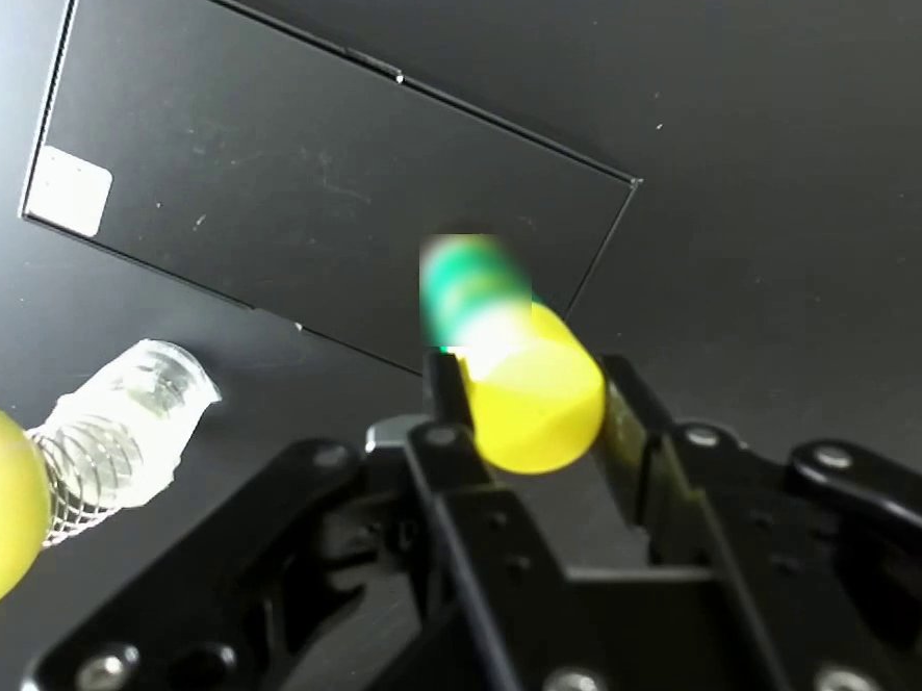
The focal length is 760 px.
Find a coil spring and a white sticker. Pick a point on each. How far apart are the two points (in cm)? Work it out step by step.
Coil spring: at (86, 466), depth ~ 28.7 cm
White sticker: at (70, 188), depth ~ 27.4 cm
Gap in the image plane ~ 10.2 cm
Depth gap = 28.7 - 27.4 = 1.3 cm
Straight-line distance = sqrt(gap in the image plane**2 + depth gap**2) = sqrt(10.2**2 + 1.3**2) = 10.3 cm
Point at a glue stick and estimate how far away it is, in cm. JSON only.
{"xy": [513, 363], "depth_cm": 16.0}
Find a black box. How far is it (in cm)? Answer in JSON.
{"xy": [323, 159], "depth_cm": 26.4}
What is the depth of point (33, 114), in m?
0.344
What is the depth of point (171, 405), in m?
0.349
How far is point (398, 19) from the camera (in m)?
0.318
